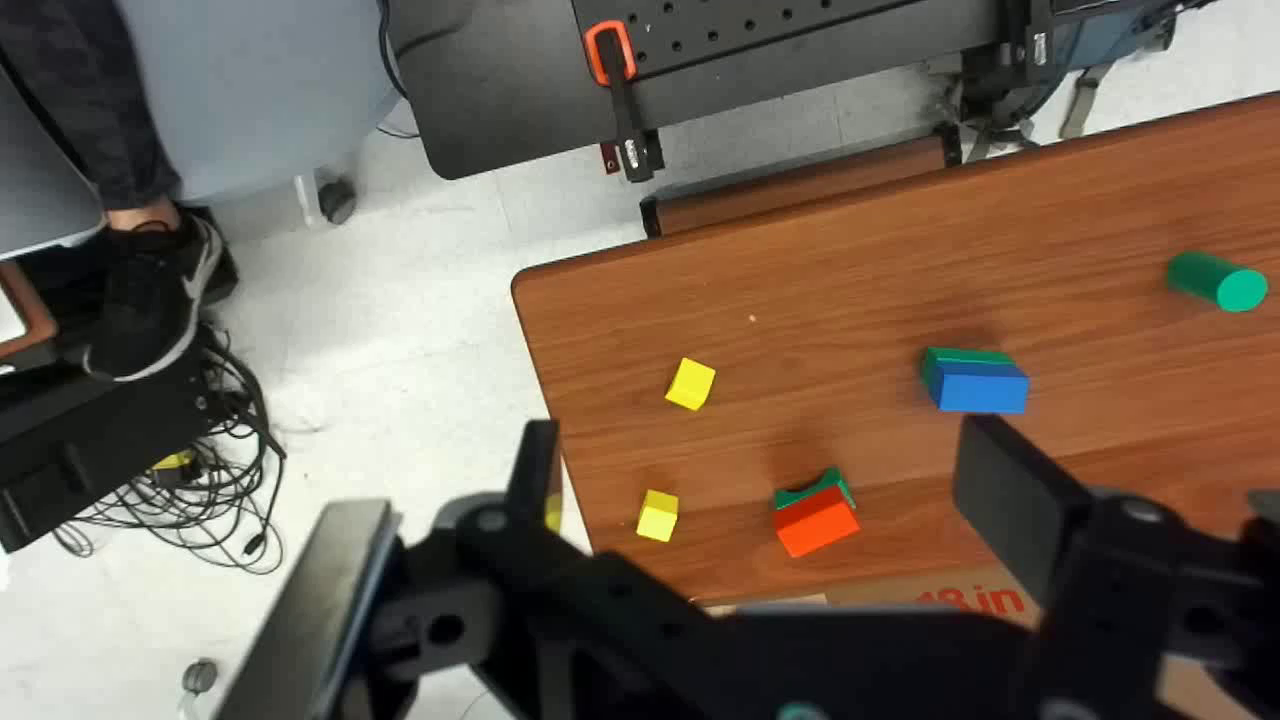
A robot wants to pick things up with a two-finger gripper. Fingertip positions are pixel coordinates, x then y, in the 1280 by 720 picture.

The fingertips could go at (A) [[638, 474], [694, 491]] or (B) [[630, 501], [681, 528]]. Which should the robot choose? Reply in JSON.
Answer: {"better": "B", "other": "misses"}

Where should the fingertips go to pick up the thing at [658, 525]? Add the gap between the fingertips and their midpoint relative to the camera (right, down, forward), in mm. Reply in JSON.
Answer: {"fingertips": [[632, 507], [688, 520]], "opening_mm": 53, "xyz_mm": [17, 140, 677]}

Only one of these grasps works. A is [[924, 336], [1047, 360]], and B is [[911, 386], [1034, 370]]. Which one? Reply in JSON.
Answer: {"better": "B", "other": "slips"}

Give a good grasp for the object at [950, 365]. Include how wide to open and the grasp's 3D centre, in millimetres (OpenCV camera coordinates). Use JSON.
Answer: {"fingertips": [[914, 361], [1034, 389]], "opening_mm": 89, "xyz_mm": [248, 10, 547]}

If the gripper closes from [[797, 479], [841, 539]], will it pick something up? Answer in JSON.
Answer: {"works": true}

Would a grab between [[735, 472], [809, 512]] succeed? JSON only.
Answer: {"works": false, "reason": "finger_hits_object"}

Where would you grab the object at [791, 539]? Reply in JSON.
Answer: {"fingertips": [[768, 525], [861, 491]]}

